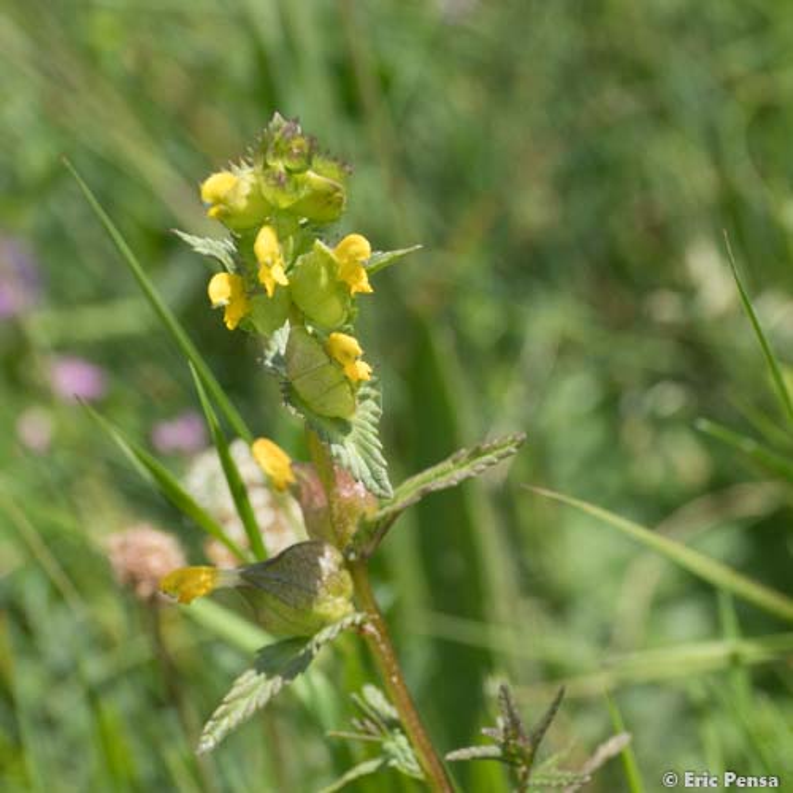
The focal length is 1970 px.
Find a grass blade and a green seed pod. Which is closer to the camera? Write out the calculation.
Grass blade: pixel (165, 313), depth ≈ 28.1 cm
Green seed pod: pixel (298, 589), depth ≈ 24.0 cm
Comparison: 24.0 < 28.1
Closer to the camera: green seed pod
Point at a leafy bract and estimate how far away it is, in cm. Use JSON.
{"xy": [435, 482], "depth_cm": 24.4}
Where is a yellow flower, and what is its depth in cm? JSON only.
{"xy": [270, 260], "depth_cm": 23.1}
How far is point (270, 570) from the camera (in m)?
0.25
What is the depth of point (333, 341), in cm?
23.6
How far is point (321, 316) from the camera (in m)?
0.24
